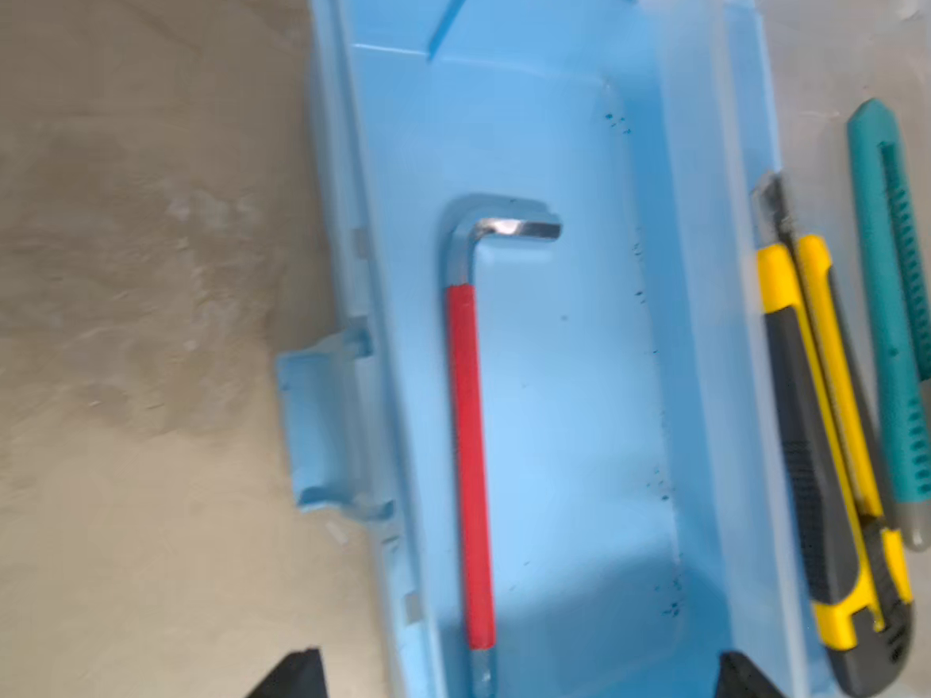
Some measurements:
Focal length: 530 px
**Question:** Is the gripper pointing at the red hex key at pixel (472,456) with an error of at most 1.5 cm?
[a] Yes
[b] No
**Answer:** b

**Question:** Based on this camera view, which vertical direction (down or up) decreases the gripper's distance from the light-blue box at pixel (574,167)?
[a] up
[b] down
**Answer:** a

**Question:** To open up space between the gripper and the light-blue box at pixel (574,167), which way should the gripper move sideways?
[a] left
[b] right
**Answer:** a

